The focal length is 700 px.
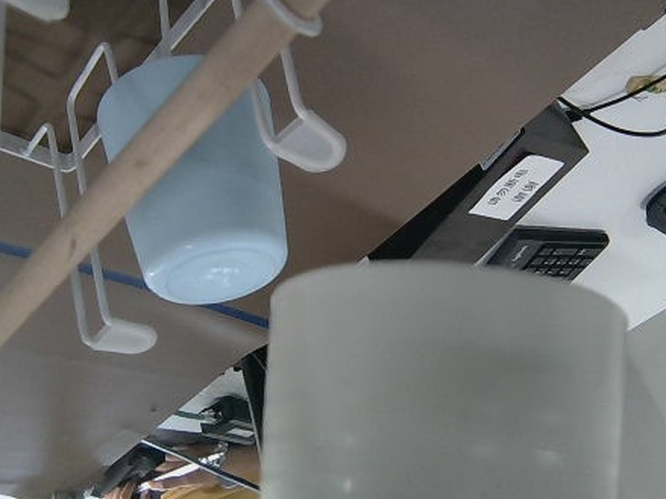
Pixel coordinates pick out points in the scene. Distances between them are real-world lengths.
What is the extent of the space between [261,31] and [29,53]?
23.5 cm

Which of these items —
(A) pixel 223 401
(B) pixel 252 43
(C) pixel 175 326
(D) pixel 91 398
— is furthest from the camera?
(A) pixel 223 401

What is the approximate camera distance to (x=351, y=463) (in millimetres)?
115

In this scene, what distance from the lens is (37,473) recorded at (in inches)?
29.88

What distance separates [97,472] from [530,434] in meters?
0.77

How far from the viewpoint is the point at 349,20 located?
0.39 meters

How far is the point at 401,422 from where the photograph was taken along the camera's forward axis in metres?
0.11

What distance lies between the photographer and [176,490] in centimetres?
146.5

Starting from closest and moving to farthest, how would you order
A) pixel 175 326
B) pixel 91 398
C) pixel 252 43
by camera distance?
1. pixel 252 43
2. pixel 175 326
3. pixel 91 398

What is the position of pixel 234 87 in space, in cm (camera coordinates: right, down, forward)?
(-2.6, -4.3, 18.7)

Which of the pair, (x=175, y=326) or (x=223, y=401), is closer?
(x=175, y=326)

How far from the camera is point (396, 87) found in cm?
43.9

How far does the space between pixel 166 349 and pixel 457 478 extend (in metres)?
0.54

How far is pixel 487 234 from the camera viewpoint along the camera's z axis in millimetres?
670

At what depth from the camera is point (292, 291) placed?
13.2 cm

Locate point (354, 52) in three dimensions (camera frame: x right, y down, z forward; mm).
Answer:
(12, -116, 409)

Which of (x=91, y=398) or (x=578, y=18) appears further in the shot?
(x=91, y=398)

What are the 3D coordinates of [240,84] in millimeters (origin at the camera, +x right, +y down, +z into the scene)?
(-25, -44, 187)

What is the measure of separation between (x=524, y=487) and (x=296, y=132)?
14.2 centimetres

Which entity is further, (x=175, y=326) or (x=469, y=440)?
(x=175, y=326)

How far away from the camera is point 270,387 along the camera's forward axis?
0.446 feet

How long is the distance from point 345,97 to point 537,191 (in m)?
0.27

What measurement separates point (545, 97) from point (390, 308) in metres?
0.40
